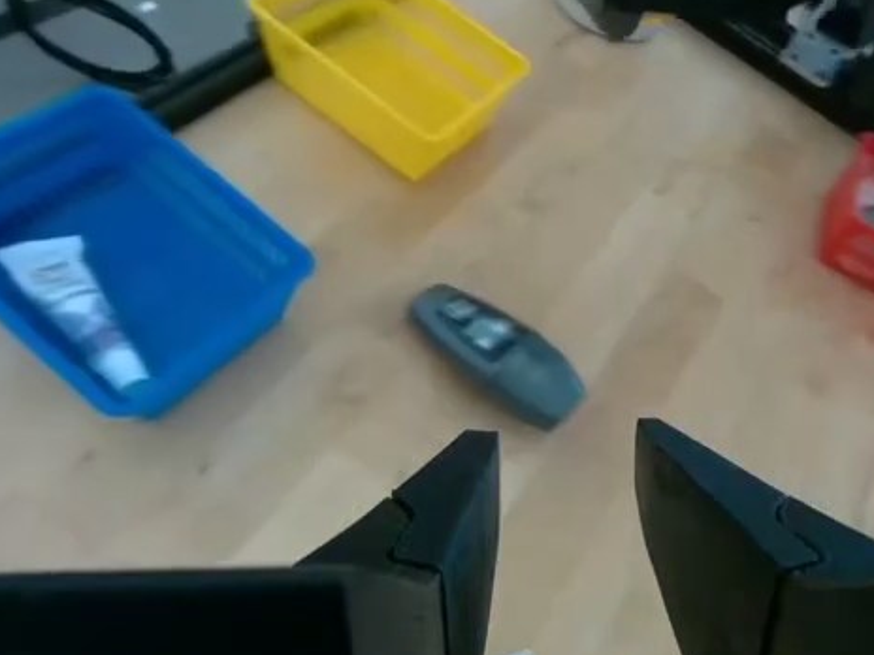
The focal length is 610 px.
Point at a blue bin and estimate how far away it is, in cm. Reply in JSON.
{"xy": [81, 174], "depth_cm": 32.8}
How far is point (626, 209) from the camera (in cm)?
45.8
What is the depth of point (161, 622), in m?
0.036
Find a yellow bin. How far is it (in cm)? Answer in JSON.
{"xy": [396, 64], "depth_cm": 45.4}
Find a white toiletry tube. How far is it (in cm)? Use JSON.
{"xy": [44, 262], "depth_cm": 30.2}
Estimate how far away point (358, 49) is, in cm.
45.0
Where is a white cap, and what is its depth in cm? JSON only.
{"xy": [115, 364], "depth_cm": 28.6}
